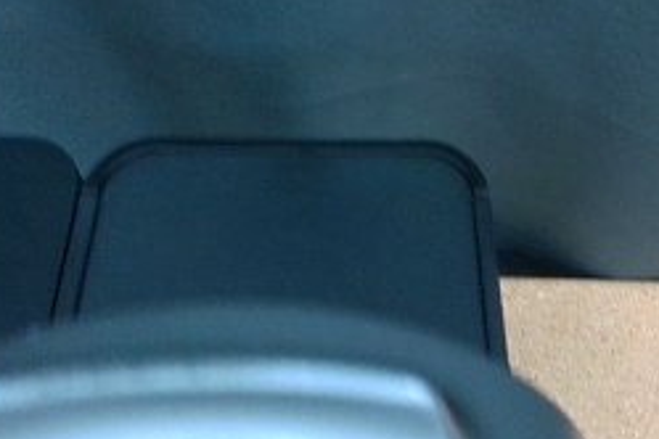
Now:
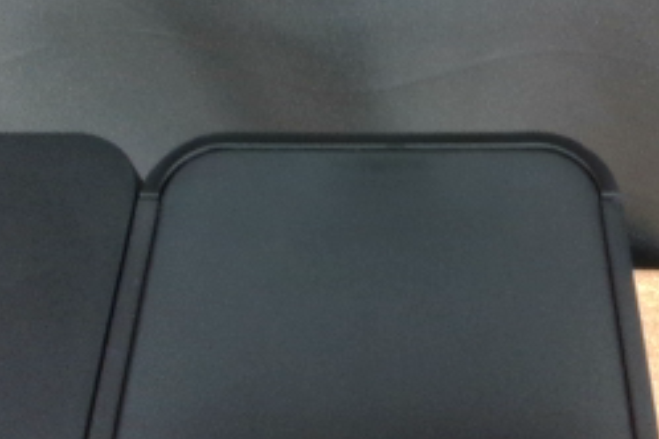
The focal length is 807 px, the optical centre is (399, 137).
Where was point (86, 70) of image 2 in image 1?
[22, 84]
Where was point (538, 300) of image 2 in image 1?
[417, 272]
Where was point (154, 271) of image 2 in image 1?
[92, 249]
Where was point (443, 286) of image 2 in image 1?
[339, 262]
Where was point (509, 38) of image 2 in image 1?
[415, 62]
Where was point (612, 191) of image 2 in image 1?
[483, 189]
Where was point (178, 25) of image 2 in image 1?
[113, 43]
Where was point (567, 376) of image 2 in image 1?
[438, 332]
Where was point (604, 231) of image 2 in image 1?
[473, 217]
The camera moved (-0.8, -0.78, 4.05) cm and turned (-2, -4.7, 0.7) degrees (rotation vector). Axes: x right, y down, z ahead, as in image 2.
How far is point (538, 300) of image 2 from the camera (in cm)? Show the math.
In image 1: (417, 272)
Lens distortion: small
Without the rotation = (417, 272) rotated by (2, 4.7, -0.7) degrees = (485, 243)
Disparity in y = 243 − 300 = -57 px
Pixels from centre = 243 − 137 = 106 px
Depth = (focal length × move down − pixels from centre × move ahead) / disparity = (807 × (-0.78) − 106 × 4.05) / (-57) = (-629.46 − 429.3) / (-57) = -1058.76 / (-57) = 18.6 cm
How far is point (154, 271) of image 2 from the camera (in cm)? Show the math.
In image 1: (92, 249)
Lens distortion: small
Without the rotation = (92, 249) rotated by (2, 4.7, -0.7) degrees = (168, 221)
Disparity in y = 221 − 271 = -50 px
Pixels from centre = 221 − 137 = 84 px
Depth = (focal length × move down − pixels from centre × move ahead) / disparity = (807 × (-0.78) − 84 × 4.05) / (-50) = (-629.46 − 340.2) / (-50) = -969.66 / (-50) = 19.4 cm
